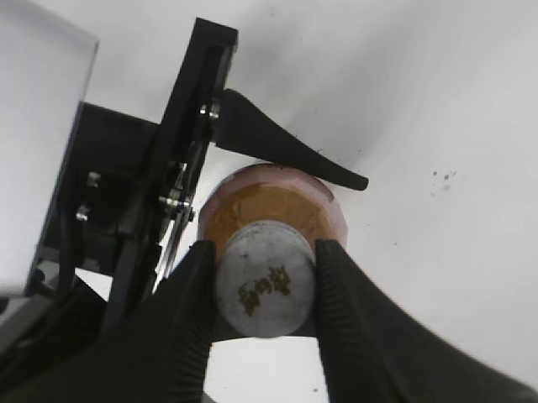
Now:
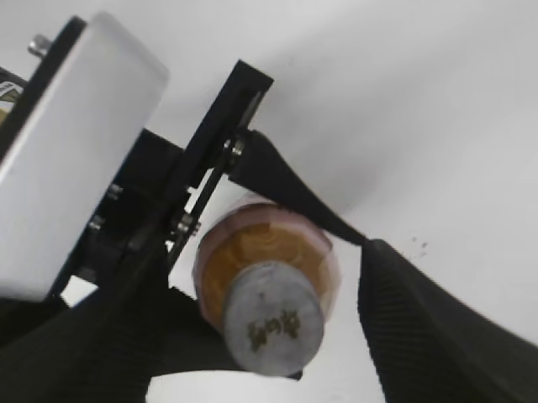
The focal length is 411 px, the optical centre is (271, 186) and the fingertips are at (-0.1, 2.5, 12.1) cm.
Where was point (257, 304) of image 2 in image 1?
[243, 266]
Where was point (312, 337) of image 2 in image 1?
[304, 289]
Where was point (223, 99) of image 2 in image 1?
[190, 61]
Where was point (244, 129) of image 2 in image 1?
[220, 90]
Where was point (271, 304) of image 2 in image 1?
[256, 264]
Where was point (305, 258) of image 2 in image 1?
[300, 211]
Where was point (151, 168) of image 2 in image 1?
[128, 149]
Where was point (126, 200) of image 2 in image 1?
[106, 185]
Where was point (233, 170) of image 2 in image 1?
[214, 136]
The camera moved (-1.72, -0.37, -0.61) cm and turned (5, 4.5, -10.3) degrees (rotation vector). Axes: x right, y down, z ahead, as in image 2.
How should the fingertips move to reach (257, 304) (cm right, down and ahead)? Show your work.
In image 1: (243, 266)
Lens distortion: small
Without the rotation = (243, 266) rotated by (-5, -4.5, 10.3) degrees = (192, 295)
Parallax in x = 192 - 257 = -65 px
Pixels from centre = 192 - 271 = -79 px
Depth = (focal length * move right - pixels from centre * move ahead) / parallax = (411 * (-1.72) - (-79) * (-0.61)) / (-65) = (-706.92 - 48.19) / (-65) = -755.11 / (-65) = 11.6 cm
Right of the camera = (x - centre x) * depth / focal length = (257 - 271) * 11.6 / 411 = -0.4 cm
Down from the camera = (y - centre y) * depth / focal length = (304 - 186) * 11.6 / 411 = 3.3 cm
Offset = (right, down, depth) - fingertips = (-0.4, 3.3, 11.6) - (-0.1, 2.5, 12.1) = (-0.3, 0.8, -0.5) cm
Between the fingers? yes
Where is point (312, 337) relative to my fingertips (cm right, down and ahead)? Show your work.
In image 1: (304, 289)
Lens distortion: small
Without the rotation = (304, 289) rotated by (-5, -4.5, 10.3) degrees = (250, 329)
Parallax in x = 250 - 312 = -62 px
Pixels from centre = 250 - 271 = -21 px
Depth = (focal length * move right - pixels from centre * move ahead) / parallax = (411 * (-1.72) - (-21) * (-0.61)) / (-62) = (-706.92 - 12.81) / (-62) = -719.73 / (-62) = 11.6 cm
Right of the camera = (x - centre x) * depth / focal length = (312 - 271) * 11.6 / 411 = 1.2 cm
Down from the camera = (y - centre y) * depth / focal length = (337 - 186) * 11.6 / 411 = 4.3 cm
Offset = (right, down, depth) - fingertips = (1.2, 4.3, 11.6) - (-0.1, 2.5, 12.1) = (1.3, 1.8, -0.5) cm
Between the fingers? maybe
